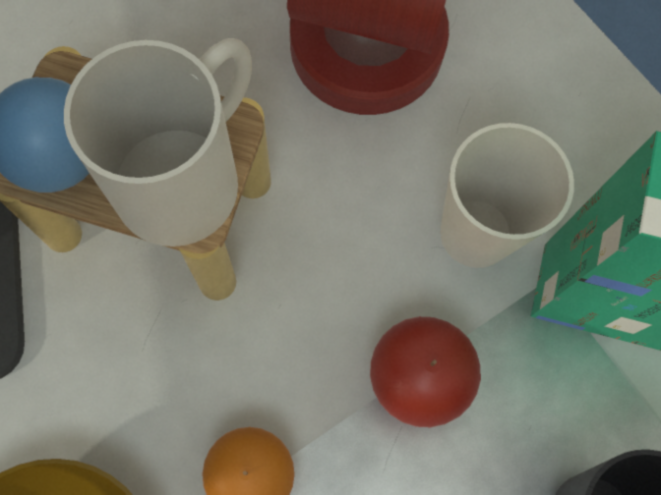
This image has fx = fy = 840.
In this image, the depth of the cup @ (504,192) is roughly 60.9 cm.
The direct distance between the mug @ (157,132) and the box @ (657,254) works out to 29.6 cm.
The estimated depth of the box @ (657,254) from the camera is 43.5 cm.
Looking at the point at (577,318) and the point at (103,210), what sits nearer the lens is the point at (103,210).
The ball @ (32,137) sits 45.0 cm from the camera.
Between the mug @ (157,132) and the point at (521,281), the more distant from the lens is the point at (521,281).
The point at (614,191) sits 47.9 cm from the camera.
